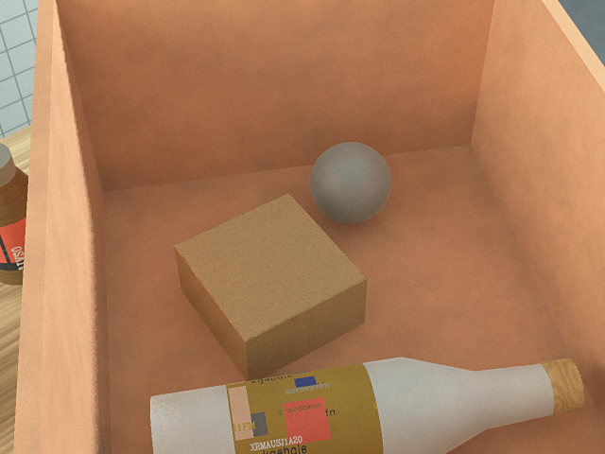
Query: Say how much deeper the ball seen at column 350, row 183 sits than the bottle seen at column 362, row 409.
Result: 0.131 m.
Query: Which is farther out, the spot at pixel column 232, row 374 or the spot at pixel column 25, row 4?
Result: The spot at pixel column 25, row 4.
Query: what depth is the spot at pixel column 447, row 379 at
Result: 0.464 m.
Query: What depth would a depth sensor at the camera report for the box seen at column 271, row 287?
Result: 0.519 m.
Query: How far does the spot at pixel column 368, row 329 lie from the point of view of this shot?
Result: 0.553 m.
